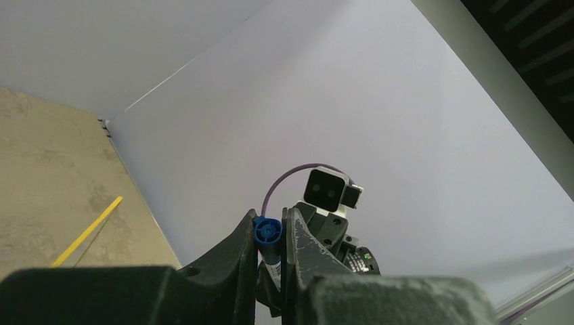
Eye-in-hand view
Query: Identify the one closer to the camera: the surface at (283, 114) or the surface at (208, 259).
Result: surface at (208, 259)
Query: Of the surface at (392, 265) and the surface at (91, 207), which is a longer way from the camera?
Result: surface at (392, 265)
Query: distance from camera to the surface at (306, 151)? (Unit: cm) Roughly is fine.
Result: 80
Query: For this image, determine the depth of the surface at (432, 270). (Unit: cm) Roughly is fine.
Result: 72
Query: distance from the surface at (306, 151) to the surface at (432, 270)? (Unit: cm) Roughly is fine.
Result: 44
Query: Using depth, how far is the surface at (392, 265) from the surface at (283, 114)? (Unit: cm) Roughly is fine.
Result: 49
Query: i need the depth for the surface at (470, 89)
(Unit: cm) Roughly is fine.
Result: 74
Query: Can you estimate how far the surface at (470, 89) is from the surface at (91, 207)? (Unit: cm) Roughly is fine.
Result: 95
